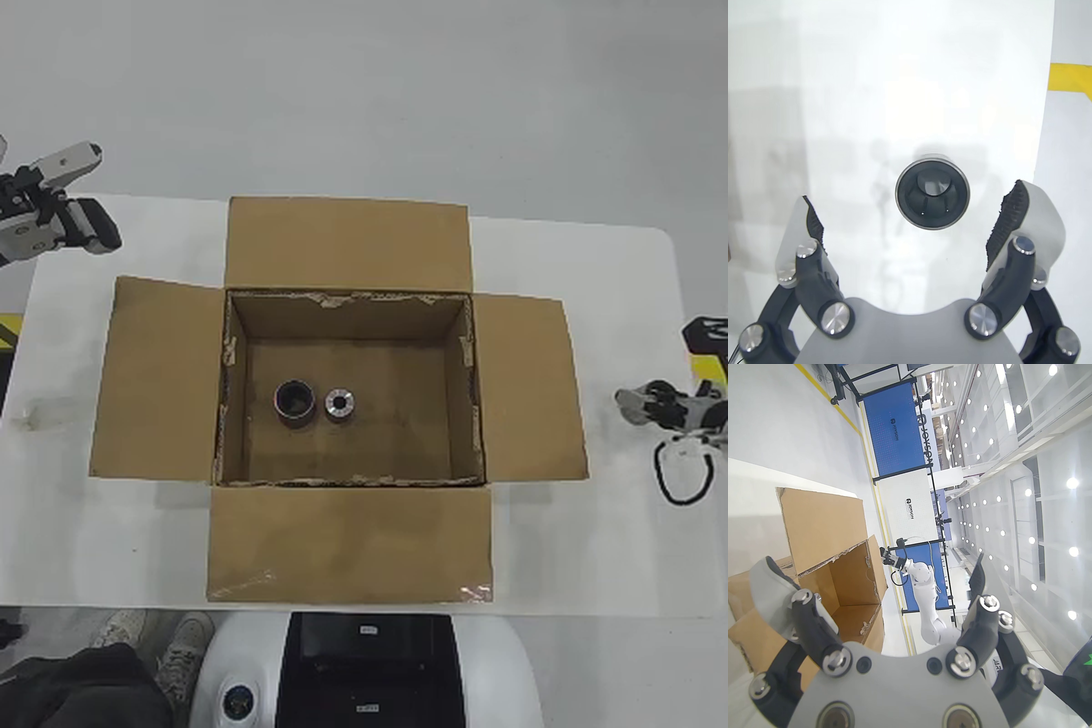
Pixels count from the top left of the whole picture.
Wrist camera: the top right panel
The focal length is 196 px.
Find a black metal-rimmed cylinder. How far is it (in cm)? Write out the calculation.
Location: (932, 199)
Opposite edges: (906, 168), (958, 219)
Apparent span = sqrt((958 - 906)^2 + (219 - 168)^2) = 73 px
Physical span ≈ 4.9 cm
Distance from the camera = focal length * physical span / apparent span = 196 * 4.9 / 73 = 13.2 cm
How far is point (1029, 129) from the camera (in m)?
0.175
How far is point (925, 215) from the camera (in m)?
0.137
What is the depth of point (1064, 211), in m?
0.774
